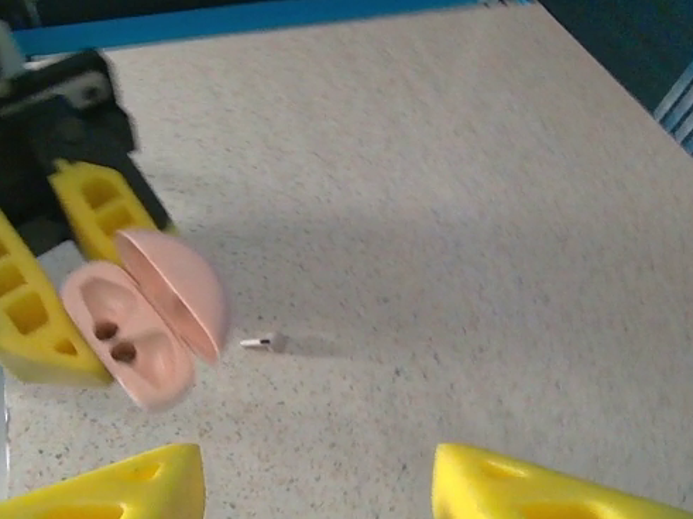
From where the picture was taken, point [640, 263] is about 0.528 metres away.
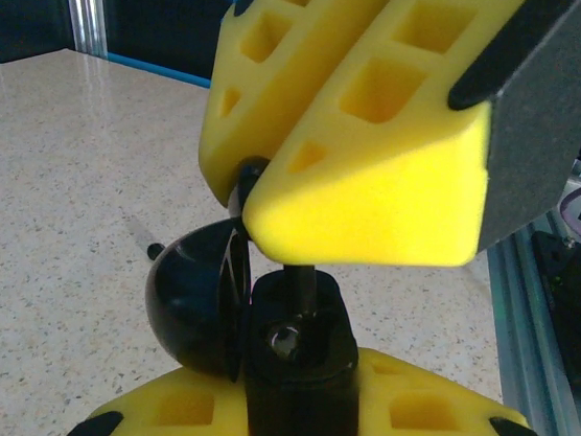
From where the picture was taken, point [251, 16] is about 0.083 metres away.
